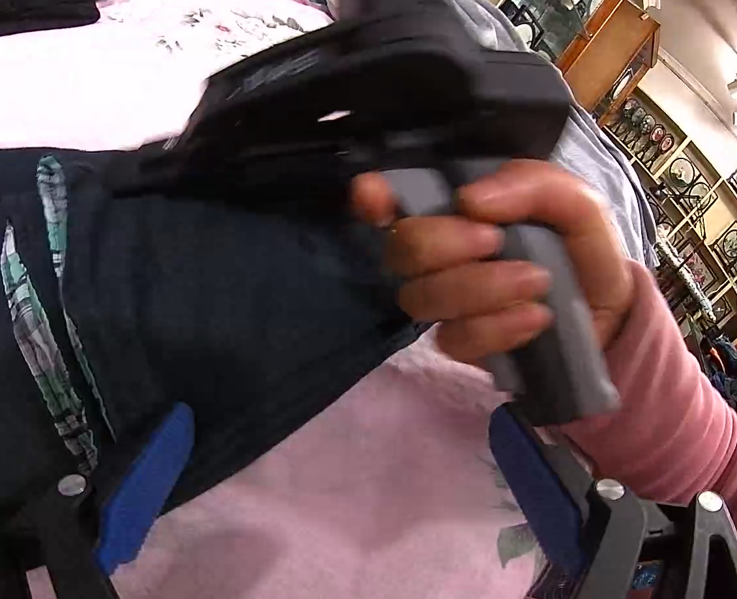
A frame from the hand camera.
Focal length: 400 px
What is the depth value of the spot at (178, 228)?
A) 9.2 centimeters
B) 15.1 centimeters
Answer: B
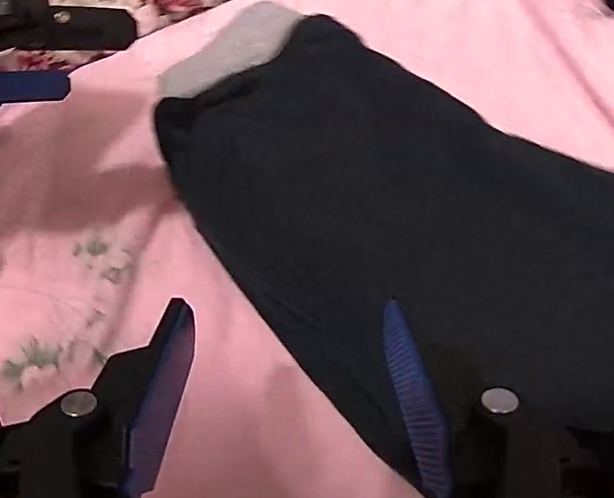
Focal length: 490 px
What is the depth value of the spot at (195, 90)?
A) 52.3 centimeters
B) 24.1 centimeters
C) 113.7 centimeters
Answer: B
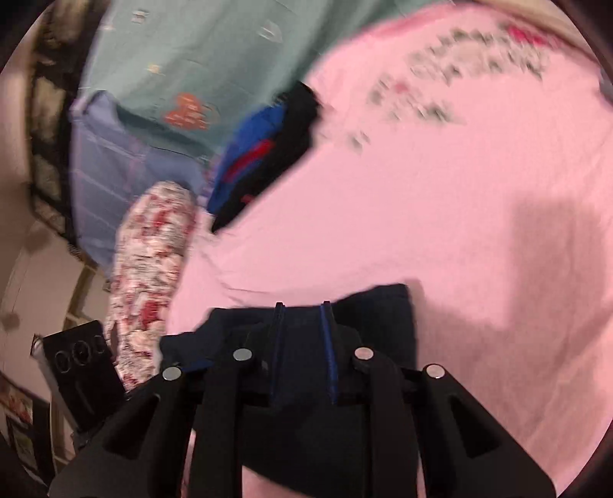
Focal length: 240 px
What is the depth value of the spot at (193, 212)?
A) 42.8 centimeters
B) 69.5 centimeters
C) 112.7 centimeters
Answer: B
